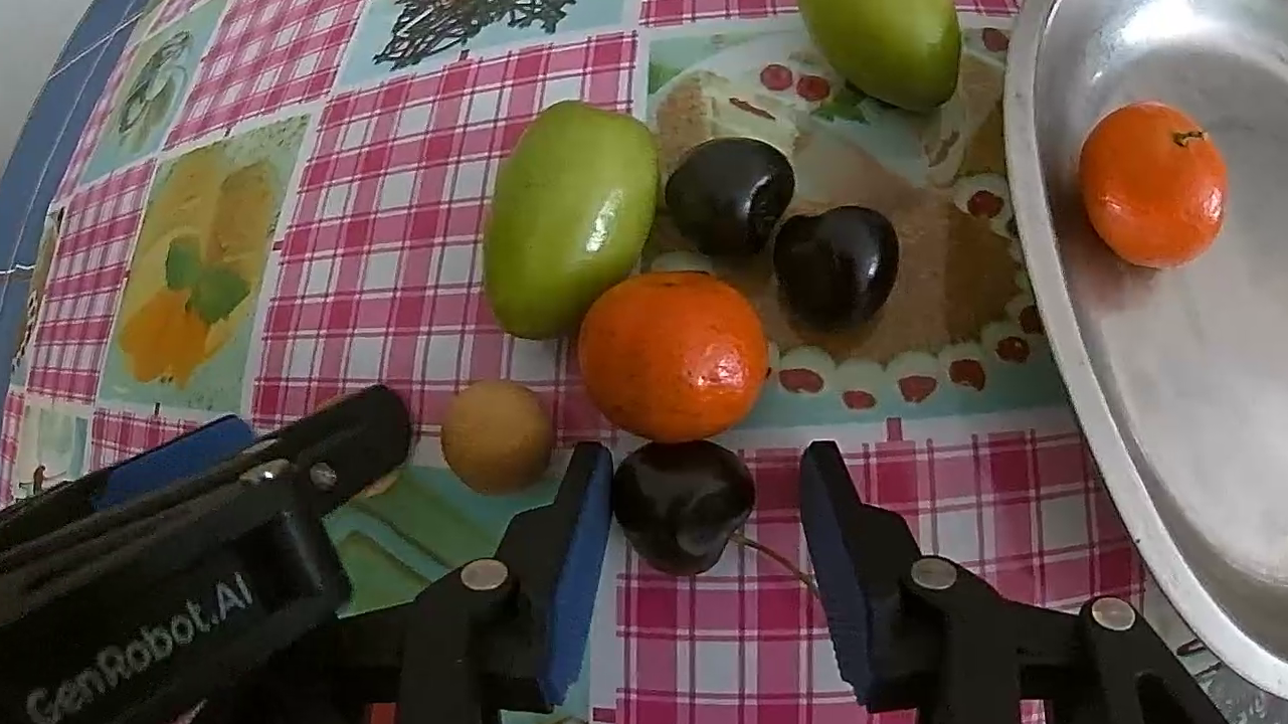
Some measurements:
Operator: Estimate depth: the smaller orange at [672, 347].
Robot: about 11.1 cm
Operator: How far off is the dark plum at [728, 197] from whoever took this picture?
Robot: about 13.1 cm
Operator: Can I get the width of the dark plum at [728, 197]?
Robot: about 2.5 cm
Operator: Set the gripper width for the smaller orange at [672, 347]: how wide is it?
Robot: about 3.6 cm
